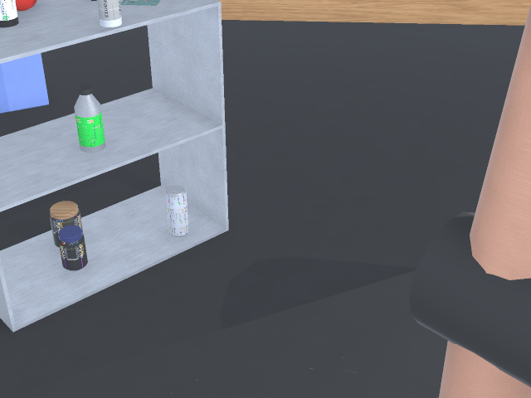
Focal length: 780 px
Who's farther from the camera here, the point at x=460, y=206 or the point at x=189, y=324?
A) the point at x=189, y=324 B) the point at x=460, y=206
B)
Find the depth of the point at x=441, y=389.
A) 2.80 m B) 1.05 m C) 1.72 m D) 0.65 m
D)
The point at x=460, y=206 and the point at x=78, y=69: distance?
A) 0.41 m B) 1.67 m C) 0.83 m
B)
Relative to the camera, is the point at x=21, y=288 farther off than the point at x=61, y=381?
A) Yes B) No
A)
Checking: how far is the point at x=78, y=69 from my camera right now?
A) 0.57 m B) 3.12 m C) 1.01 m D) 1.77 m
B)
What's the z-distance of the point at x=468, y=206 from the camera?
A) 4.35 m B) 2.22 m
B)
